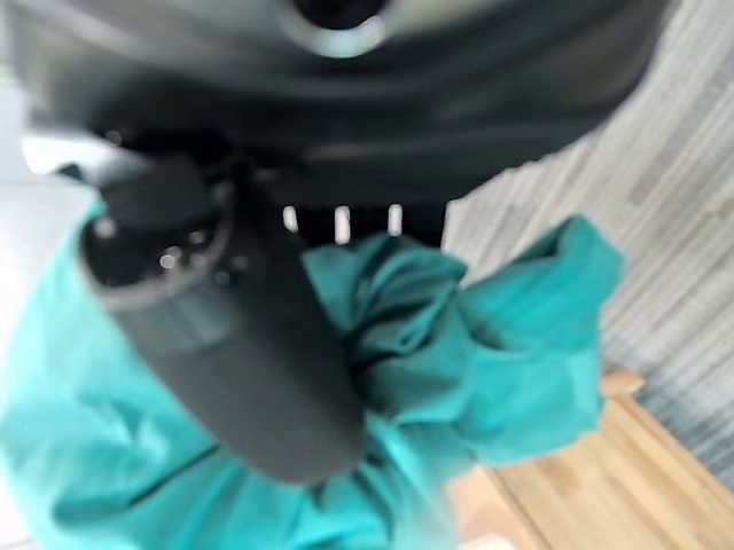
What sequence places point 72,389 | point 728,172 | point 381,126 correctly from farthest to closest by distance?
1. point 728,172
2. point 72,389
3. point 381,126

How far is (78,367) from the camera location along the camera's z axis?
88mm

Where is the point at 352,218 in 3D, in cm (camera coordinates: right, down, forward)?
(-0.4, -2.1, 10.6)

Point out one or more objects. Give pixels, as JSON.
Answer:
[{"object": "teal garment", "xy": [459, 344]}]

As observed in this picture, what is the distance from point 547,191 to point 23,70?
85.7 cm

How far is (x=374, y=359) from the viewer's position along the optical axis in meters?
0.09

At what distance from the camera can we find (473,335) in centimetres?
9.7

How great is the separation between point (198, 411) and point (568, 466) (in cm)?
48.8

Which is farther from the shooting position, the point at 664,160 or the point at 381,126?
the point at 664,160

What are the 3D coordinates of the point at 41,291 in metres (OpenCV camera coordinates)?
(-0.085, 0.001, 0.091)

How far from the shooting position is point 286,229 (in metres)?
0.07

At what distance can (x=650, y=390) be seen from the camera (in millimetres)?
619

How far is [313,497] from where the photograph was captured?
98 millimetres

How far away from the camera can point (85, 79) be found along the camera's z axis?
1.83 inches

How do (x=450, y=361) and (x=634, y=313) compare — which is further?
(x=634, y=313)

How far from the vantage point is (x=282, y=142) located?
5.7cm

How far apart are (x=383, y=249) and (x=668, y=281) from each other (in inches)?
27.77

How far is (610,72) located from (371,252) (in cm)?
6.3
